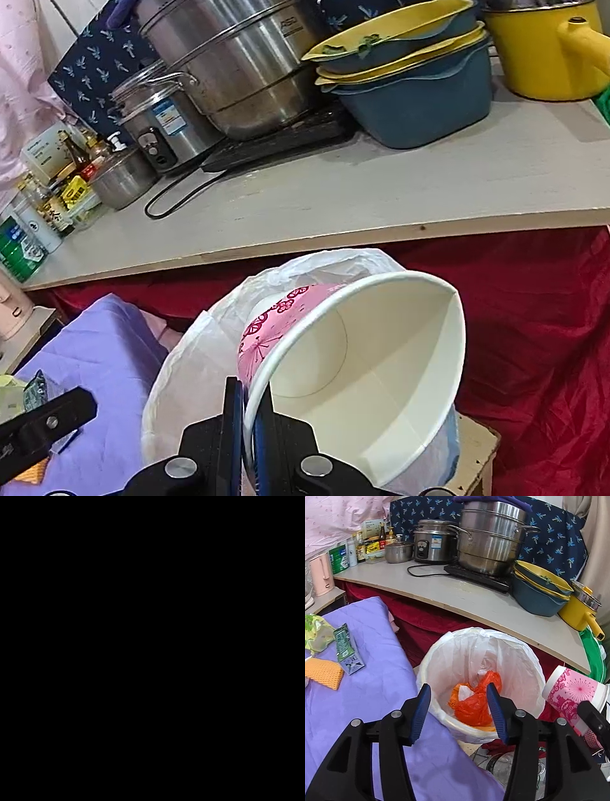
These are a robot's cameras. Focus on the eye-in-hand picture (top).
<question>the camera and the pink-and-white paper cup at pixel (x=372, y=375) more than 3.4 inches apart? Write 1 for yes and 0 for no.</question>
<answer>1</answer>
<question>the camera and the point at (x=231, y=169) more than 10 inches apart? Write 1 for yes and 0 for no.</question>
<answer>1</answer>
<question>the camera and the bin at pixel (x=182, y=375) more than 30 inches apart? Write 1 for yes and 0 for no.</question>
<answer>0</answer>
